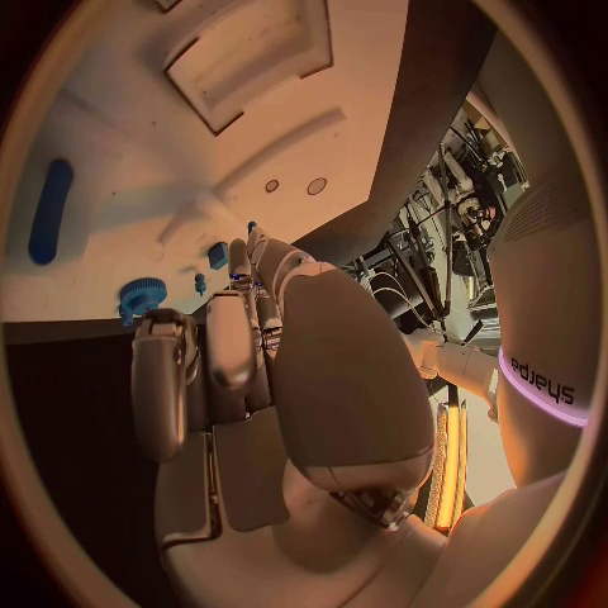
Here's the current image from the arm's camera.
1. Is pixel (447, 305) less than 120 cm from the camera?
yes
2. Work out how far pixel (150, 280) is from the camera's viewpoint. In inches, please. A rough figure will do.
6 in
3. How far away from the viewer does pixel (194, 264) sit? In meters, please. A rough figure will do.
0.18 m
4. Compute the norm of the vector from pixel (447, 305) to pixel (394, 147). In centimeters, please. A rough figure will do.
67 cm
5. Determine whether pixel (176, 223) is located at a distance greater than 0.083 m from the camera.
yes
